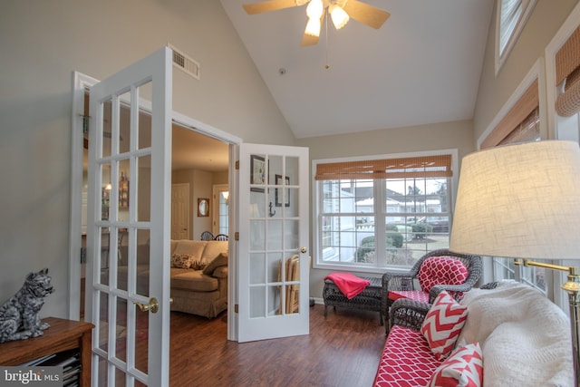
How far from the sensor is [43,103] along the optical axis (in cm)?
141

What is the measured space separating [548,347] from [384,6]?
2.73m

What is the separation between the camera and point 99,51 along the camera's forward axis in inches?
65.9

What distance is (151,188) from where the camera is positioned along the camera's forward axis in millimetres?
1256

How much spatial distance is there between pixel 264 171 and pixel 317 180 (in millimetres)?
1413

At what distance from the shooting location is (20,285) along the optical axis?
131 centimetres

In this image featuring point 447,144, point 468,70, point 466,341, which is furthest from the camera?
point 447,144

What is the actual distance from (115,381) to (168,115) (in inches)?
51.4

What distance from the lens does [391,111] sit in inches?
143

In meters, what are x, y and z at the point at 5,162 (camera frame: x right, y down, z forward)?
(-1.27, -0.14, 1.29)

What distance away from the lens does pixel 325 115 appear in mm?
3873

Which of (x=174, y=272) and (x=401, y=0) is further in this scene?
(x=174, y=272)

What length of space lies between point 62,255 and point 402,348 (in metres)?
2.04

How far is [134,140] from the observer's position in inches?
53.4

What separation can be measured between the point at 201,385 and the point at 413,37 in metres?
3.56

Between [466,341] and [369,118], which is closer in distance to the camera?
[466,341]

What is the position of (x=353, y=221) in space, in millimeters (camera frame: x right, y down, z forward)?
(928, 408, 4184)

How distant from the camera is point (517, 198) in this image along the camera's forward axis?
0.84m

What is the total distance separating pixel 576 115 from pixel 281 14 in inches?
96.5

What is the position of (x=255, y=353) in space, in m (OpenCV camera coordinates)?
(-0.32, 1.49, 2.68)

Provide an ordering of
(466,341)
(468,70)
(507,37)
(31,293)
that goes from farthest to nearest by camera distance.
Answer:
(468,70) → (507,37) → (466,341) → (31,293)

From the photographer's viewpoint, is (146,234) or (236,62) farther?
(236,62)

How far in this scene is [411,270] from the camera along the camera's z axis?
11.1 ft
